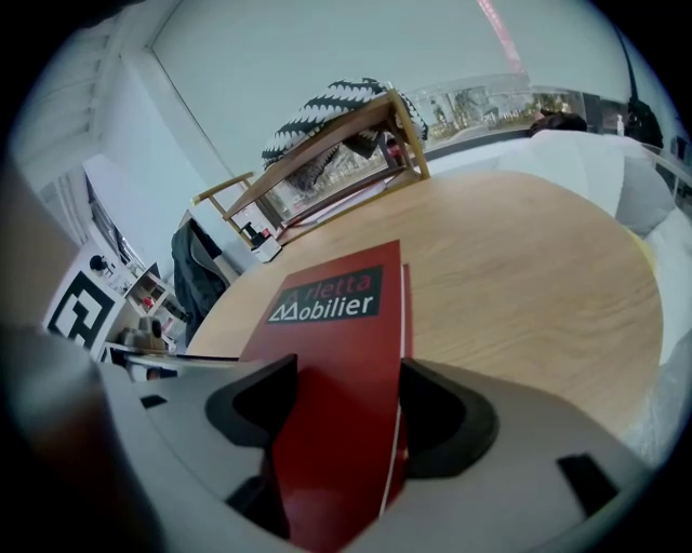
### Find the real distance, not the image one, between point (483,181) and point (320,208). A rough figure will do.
~66 cm.

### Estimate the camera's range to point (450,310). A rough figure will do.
~11 cm.

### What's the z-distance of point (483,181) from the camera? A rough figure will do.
~22 cm.

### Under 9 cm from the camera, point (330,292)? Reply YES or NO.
NO.

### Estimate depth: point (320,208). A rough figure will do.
~74 cm.

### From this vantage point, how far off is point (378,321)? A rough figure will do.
~10 cm.

